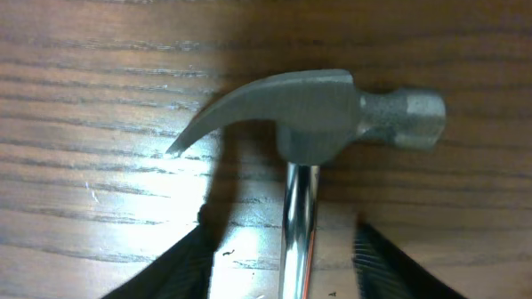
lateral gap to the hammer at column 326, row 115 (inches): right 0.4
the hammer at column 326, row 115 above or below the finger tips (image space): above
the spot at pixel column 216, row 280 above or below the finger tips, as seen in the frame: below
